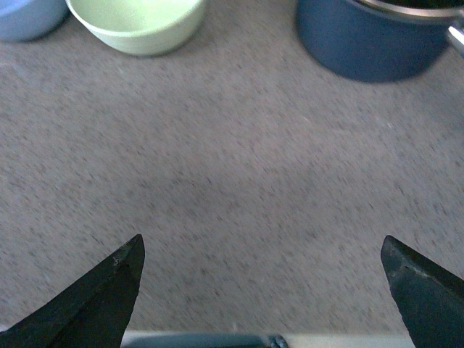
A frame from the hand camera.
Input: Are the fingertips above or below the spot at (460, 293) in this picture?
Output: The fingertips appear above the spot at (460, 293) in the picture.
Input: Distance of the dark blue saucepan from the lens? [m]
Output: I'd estimate 0.237 m.
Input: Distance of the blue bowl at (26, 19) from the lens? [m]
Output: I'd estimate 0.275 m.
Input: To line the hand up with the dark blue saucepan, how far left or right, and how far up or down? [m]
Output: Slide 0.104 m right and 0.050 m up.
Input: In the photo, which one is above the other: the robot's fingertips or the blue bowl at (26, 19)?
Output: The blue bowl at (26, 19) appears above the robot's fingertips in the photo.
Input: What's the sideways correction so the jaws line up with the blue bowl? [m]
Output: I'd say 0.207 m left.
